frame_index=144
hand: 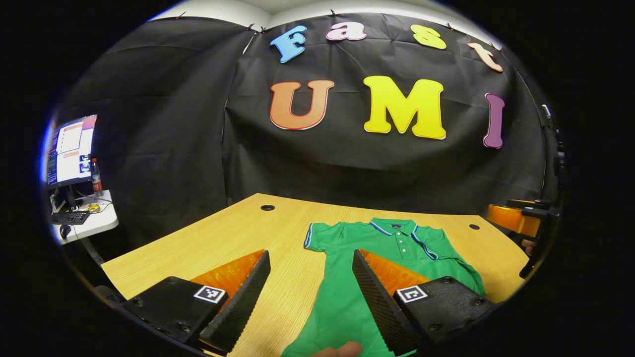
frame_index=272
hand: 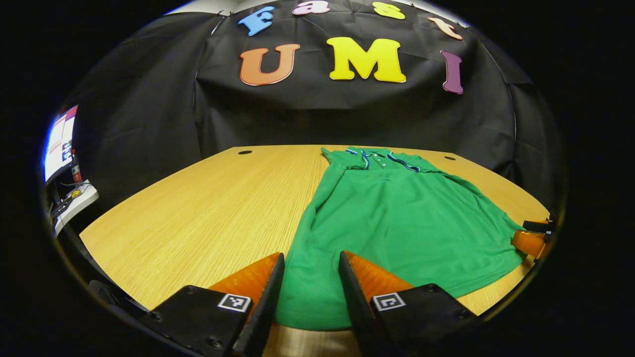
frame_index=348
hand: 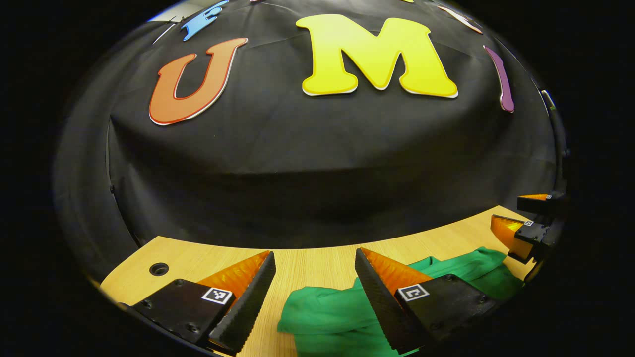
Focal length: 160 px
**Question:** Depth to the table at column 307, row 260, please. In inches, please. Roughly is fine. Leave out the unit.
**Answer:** 10

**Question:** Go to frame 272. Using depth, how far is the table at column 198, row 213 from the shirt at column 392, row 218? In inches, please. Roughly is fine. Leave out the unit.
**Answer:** 12

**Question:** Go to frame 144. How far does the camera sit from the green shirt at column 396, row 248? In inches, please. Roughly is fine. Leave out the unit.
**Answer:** 13

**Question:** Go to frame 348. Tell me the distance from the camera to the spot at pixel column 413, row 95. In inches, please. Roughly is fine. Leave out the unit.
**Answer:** 10

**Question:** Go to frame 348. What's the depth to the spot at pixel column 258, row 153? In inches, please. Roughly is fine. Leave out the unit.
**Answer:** 11

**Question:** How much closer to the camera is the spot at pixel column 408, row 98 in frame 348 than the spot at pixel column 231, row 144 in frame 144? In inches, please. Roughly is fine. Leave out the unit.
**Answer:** 20

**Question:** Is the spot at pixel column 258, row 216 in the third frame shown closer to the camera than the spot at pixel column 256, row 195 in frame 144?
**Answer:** yes

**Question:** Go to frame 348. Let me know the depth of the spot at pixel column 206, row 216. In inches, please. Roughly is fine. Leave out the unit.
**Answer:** 13

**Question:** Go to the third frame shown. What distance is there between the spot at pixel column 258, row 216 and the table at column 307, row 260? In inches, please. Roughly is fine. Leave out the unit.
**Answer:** 6

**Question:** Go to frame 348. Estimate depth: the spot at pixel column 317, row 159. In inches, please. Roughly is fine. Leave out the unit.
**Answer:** 11

